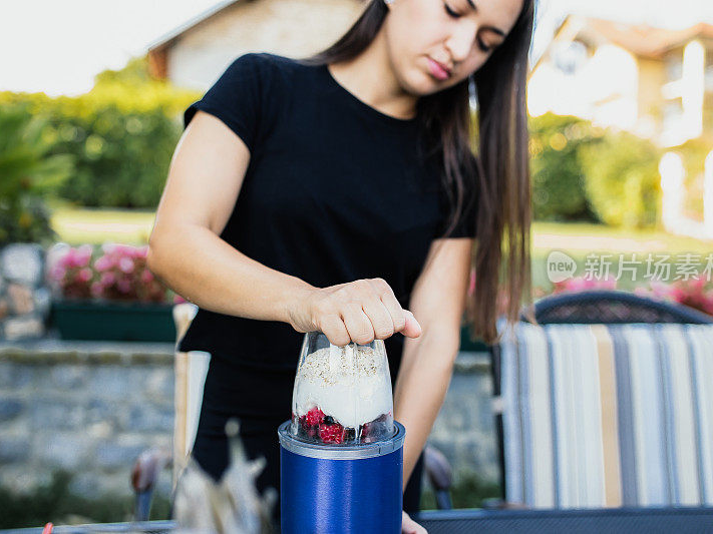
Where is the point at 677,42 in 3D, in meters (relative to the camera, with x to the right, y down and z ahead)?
(8.68, -6.07, 17.68)

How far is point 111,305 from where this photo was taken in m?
3.43

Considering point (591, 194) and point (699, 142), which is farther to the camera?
point (591, 194)

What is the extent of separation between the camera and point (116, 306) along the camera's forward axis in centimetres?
341

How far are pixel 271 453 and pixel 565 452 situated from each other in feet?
2.88

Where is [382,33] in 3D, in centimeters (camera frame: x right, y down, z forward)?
(5, -47, 132)

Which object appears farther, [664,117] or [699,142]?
[664,117]

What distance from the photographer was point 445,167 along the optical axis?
1.37 m

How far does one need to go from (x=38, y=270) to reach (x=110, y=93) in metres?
7.60

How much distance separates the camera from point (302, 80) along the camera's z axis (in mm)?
1250

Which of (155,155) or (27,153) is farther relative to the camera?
(155,155)

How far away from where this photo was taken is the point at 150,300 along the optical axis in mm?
3535

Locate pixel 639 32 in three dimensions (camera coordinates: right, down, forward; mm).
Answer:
(7950, -6596, 18394)

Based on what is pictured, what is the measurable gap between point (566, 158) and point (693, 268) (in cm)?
937

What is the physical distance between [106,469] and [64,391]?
1.45ft

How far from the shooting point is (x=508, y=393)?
172 cm

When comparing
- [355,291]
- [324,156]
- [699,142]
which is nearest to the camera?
[355,291]

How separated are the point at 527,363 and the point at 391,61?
2.95ft

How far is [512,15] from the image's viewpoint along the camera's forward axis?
48.5 inches

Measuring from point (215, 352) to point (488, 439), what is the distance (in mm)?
2505

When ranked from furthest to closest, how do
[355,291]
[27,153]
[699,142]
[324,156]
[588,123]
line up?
[588,123]
[699,142]
[27,153]
[324,156]
[355,291]

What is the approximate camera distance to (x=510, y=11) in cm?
121

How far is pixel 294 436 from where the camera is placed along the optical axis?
2.37 ft
